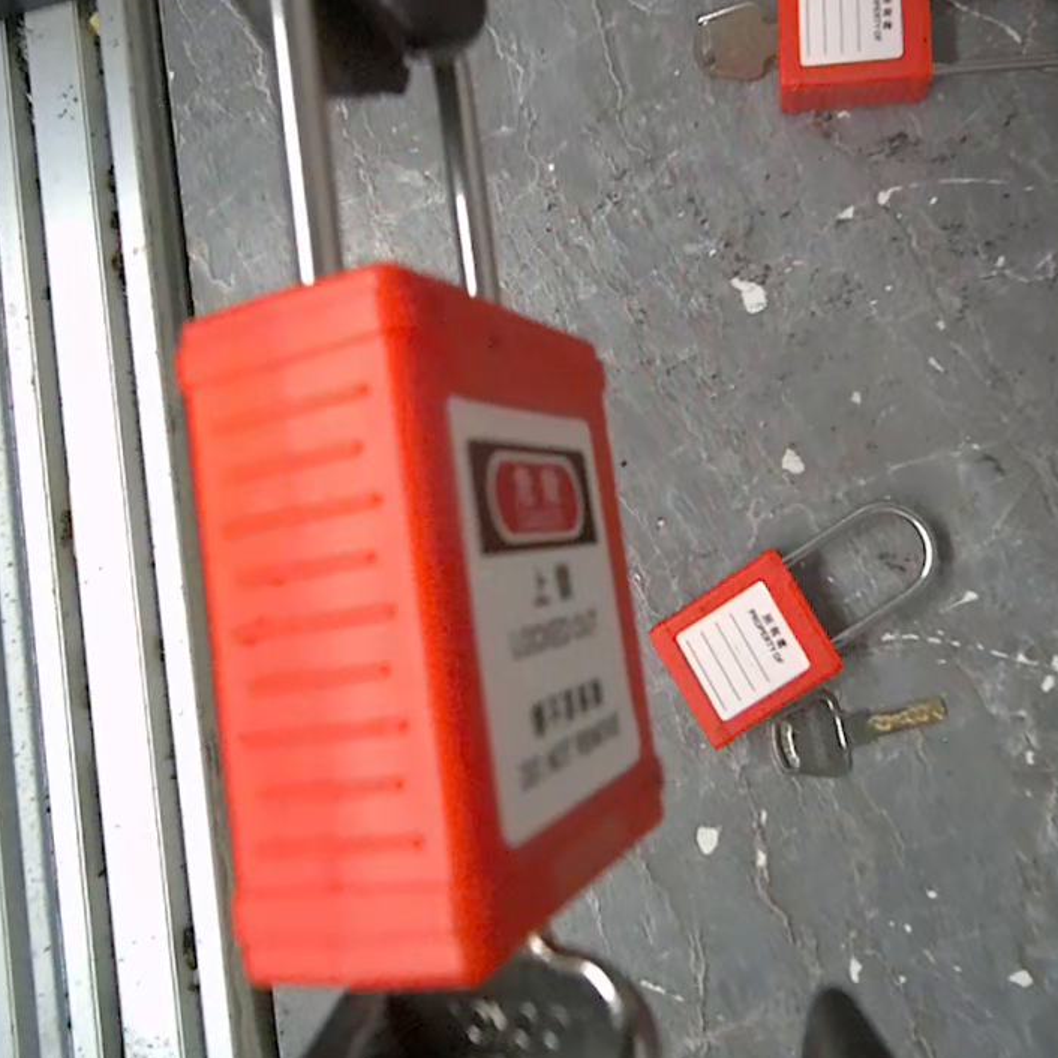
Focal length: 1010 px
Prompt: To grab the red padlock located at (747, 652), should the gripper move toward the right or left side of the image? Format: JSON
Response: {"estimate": "right"}

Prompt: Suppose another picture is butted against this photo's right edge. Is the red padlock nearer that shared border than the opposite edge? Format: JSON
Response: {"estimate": "yes"}

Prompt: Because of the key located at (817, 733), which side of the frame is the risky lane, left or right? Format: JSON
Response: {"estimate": "right"}

